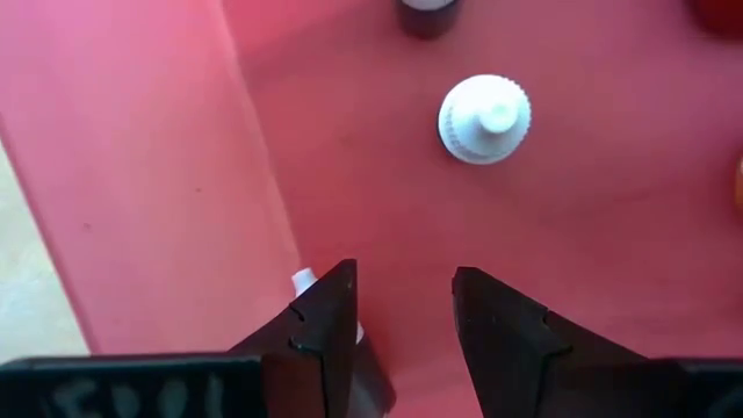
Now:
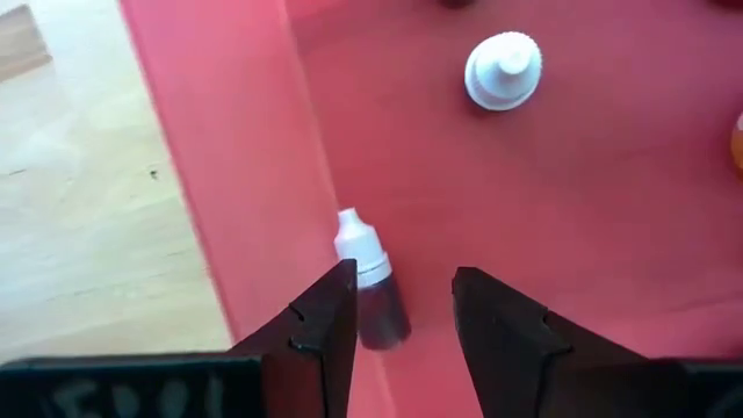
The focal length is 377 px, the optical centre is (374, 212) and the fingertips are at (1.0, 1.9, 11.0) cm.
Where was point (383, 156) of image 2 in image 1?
[351, 208]
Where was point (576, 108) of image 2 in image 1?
[568, 155]
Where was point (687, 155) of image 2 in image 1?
[688, 200]
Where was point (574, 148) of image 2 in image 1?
[567, 197]
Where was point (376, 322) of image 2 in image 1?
[352, 394]
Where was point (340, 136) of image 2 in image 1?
[301, 186]
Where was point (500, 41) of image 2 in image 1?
[480, 88]
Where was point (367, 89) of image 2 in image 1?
[328, 133]
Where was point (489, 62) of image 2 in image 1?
[467, 114]
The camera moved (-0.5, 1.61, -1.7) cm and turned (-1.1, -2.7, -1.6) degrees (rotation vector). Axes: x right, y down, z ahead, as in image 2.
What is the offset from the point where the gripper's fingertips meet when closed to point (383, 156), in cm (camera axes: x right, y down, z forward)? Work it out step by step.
Match in image 1: (351, 208)
Lens distortion: small
Without the rotation = (351, 208) rotated by (1.1, 2.7, 1.6) degrees = (369, 200)
Disparity in y = 200 - 156 = 44 px
Pixels from centre = 200 - 212 = -12 px
Depth = (focal length × move down - pixels from centre × move ahead) / disparity = (377 × 1.61 - (-12) × (-1.7)) / 44 = (606.97 - 20.4) / 44 = 586.57 / 44 = 13.3 cm
Right of the camera = (x - centre x) × depth / focal length = (383 - 374) × 13.3 / 377 = 0.3 cm
Down from the camera = (y - centre y) × depth / focal length = (156 - 212) × 13.3 / 377 = -2.0 cm
Offset = (right, down, depth) - fingertips = (0.3, -2.0, 13.3) - (1.0, 1.9, 11.0) = (-0.7, -3.9, 2.3) cm
Between the fingers? no
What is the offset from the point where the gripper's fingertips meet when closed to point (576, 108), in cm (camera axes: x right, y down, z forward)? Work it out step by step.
Match in image 1: (568, 155)
Lens distortion: small
Without the rotation = (568, 155) rotated by (1.1, 2.7, 1.6) degrees = (593, 152)
Disparity in y = 152 - 108 = 44 px
Pixels from centre = 152 - 212 = -60 px
Depth = (focal length × move down - pixels from centre × move ahead) / disparity = (377 × 1.61 - (-60) × (-1.7)) / 44 = (606.97 - 102) / 44 = 504.97 / 44 = 11.5 cm
Right of the camera = (x - centre x) × depth / focal length = (576 - 374) × 11.5 / 377 = 6.2 cm
Down from the camera = (y - centre y) × depth / focal length = (108 - 212) × 11.5 / 377 = -3.2 cm
Offset = (right, down, depth) - fingertips = (6.2, -3.2, 11.5) - (1.0, 1.9, 11.0) = (5.2, -5.1, 0.5) cm
Between the fingers? no
